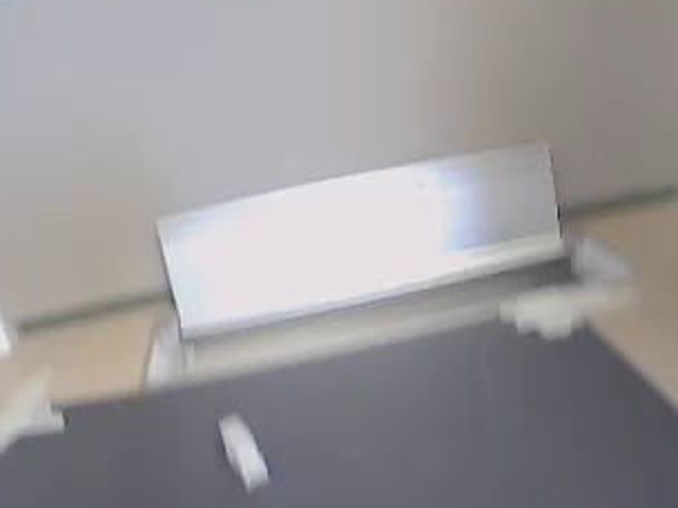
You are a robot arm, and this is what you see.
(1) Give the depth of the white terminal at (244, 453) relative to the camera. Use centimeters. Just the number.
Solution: 28
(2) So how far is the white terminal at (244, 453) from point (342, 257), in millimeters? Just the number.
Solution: 225
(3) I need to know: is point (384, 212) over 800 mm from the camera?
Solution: No
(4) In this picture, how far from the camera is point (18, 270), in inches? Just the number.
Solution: 18
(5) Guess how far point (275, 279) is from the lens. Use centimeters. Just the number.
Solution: 48
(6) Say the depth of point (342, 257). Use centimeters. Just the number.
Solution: 48
